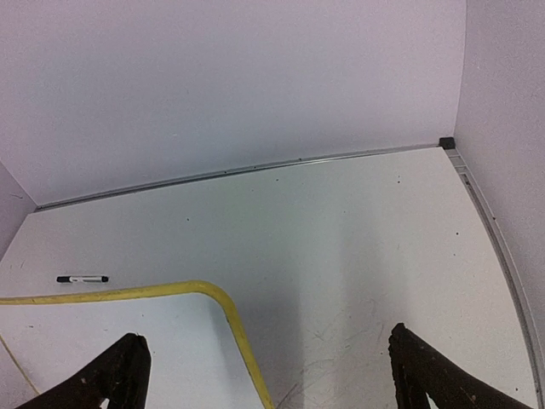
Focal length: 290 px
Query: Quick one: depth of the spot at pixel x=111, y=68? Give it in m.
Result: 0.437 metres
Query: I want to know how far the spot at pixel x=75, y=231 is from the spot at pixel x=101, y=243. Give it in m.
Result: 0.124 metres
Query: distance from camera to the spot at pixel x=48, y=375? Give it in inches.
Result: 8.1 inches
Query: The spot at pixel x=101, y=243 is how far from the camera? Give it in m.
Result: 0.518 metres
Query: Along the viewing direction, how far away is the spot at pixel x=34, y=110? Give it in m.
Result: 0.505 metres
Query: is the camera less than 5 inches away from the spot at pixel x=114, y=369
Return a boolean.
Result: True
